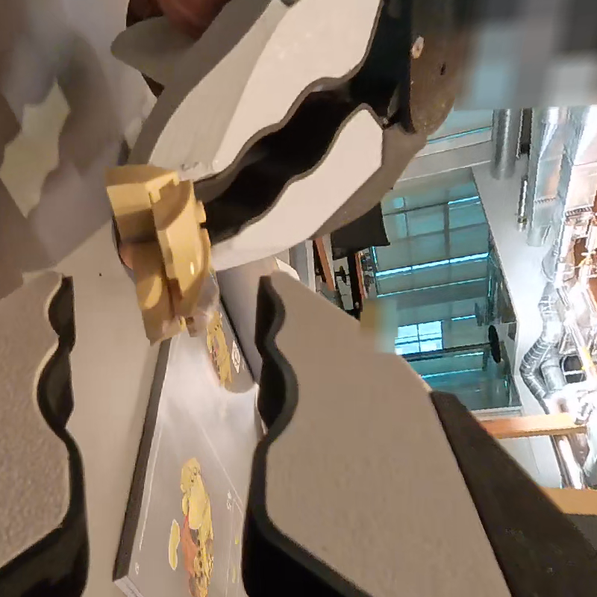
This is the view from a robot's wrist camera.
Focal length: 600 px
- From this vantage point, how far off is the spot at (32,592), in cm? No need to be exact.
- 6 centimetres.
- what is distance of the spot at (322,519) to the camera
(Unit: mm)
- 75 millimetres.
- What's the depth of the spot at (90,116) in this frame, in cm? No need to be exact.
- 22 centimetres.
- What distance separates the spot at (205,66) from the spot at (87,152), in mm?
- 94 millimetres.
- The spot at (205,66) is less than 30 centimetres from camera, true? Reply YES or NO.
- YES.
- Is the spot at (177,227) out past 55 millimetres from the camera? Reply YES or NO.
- YES.
